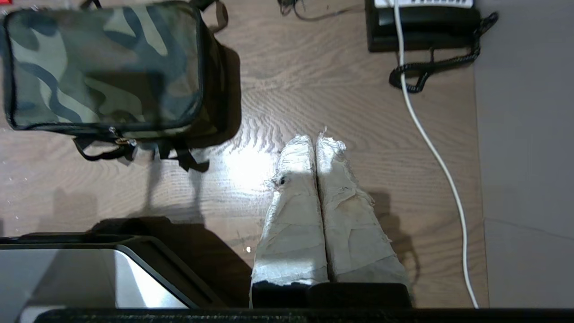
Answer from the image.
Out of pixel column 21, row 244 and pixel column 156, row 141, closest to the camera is pixel column 21, row 244.
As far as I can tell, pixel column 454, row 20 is 0.54 meters from the camera.
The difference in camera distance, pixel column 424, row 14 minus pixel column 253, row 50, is -0.08 meters.
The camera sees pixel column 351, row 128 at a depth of 0.61 meters.
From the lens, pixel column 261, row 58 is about 0.62 meters away.
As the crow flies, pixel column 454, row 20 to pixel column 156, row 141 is 0.59 meters.
